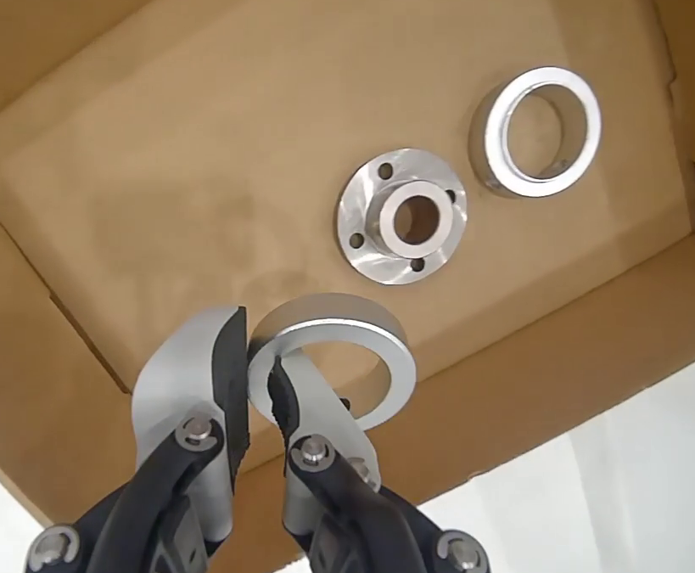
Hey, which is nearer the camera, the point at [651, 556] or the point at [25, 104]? point at [25, 104]
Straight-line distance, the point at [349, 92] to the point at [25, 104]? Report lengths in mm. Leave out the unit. 134
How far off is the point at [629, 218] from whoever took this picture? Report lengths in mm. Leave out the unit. 222
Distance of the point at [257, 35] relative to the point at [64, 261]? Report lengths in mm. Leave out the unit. 125
